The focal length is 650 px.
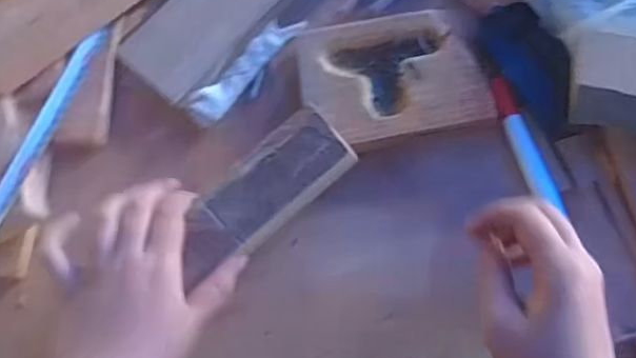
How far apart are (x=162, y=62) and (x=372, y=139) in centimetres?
18.3

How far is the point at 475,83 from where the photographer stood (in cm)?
48.7

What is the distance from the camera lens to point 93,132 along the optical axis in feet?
1.795

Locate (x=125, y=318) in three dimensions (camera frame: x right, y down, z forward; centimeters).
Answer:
(-11.2, 8.2, 43.3)

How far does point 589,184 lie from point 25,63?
441mm

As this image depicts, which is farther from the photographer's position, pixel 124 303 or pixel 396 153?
pixel 396 153

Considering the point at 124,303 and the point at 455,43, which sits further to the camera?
the point at 455,43

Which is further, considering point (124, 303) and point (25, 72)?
point (25, 72)

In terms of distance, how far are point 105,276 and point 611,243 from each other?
340 millimetres

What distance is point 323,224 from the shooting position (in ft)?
1.660

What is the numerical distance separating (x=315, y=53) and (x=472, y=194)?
0.556 feet

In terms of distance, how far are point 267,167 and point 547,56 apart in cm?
22.7

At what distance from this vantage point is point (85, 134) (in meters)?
0.544

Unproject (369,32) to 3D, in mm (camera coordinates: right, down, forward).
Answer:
(43, -120, 524)

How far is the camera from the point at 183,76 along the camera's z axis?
546 millimetres

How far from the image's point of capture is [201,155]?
1.798 feet

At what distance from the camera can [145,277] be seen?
441 mm

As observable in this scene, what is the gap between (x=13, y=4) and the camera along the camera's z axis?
551 millimetres

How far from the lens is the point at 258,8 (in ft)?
1.831

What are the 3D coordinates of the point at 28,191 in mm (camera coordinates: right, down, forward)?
(-210, 6, 539)

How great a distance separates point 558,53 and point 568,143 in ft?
0.232
